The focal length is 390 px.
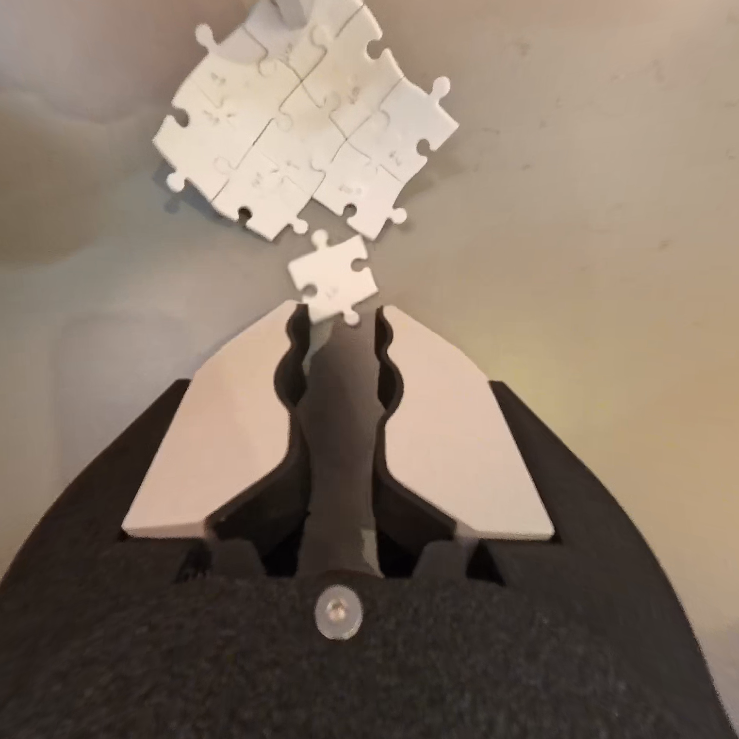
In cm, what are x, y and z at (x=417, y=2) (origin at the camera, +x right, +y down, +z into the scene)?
(2.0, -15.7, 15.7)

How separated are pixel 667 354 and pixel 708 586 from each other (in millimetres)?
86

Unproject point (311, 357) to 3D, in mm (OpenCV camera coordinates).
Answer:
(-24, -5, 149)

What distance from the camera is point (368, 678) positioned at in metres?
0.05

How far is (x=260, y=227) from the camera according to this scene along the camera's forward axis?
5.70 inches

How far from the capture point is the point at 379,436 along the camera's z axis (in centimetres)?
8.0

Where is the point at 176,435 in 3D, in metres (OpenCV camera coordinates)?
(-0.039, 0.013, 0.076)

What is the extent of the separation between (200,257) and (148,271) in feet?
0.07

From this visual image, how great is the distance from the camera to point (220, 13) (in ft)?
0.49

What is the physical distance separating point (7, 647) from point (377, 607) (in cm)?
4.6

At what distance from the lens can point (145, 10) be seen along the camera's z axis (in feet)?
0.48

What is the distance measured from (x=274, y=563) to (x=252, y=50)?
0.586 feet

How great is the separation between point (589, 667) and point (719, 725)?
0.050 ft

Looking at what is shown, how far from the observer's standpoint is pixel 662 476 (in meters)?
0.16

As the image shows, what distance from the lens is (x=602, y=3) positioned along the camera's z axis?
0.17 meters

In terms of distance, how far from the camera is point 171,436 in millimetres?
76

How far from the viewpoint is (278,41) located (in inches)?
4.77

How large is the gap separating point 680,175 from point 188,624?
0.22 m
